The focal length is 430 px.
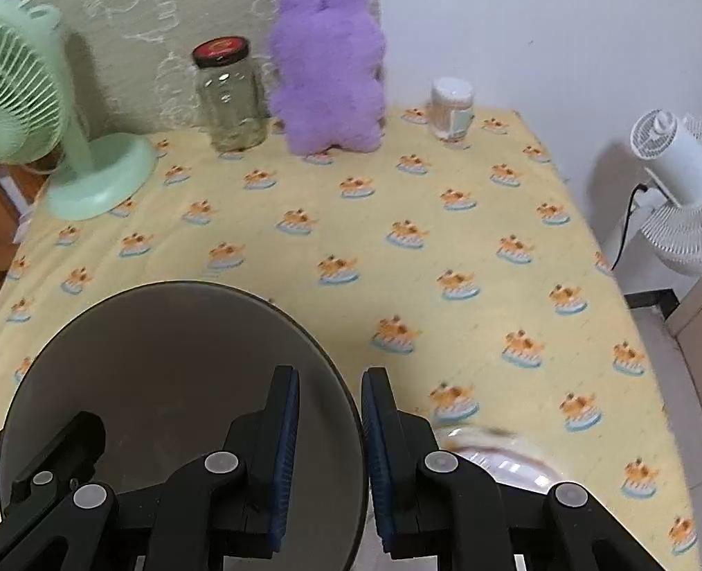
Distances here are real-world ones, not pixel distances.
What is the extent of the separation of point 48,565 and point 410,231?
41.9 cm

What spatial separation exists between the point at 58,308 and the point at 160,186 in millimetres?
200

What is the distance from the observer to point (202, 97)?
0.459m

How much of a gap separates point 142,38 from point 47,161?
0.283m

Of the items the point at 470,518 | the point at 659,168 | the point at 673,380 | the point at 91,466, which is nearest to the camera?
the point at 470,518

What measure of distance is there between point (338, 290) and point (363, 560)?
0.786 feet

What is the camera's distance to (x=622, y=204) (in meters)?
0.791

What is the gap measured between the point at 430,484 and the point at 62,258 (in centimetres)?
50.3

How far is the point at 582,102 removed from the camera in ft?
1.948

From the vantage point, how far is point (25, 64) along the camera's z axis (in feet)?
0.864

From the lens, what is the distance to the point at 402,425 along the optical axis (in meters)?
0.096

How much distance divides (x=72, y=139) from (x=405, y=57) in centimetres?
46.2

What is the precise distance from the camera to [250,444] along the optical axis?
0.089m

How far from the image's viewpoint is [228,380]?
0.472 ft

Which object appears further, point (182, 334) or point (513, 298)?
point (513, 298)

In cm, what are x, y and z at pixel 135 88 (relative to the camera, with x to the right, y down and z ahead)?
(-30.9, -28.5, 51.3)

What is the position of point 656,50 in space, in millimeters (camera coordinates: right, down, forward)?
(522, -385, 498)

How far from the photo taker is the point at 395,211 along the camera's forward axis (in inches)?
17.99

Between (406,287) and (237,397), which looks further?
(406,287)

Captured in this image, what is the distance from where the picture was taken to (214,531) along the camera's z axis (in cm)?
6.5

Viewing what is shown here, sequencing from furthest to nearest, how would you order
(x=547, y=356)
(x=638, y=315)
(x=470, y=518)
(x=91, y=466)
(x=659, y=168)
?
(x=638, y=315) → (x=659, y=168) → (x=547, y=356) → (x=91, y=466) → (x=470, y=518)

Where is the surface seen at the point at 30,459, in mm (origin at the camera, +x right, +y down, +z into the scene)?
(-112, 63, 110)

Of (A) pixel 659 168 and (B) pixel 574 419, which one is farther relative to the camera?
(A) pixel 659 168
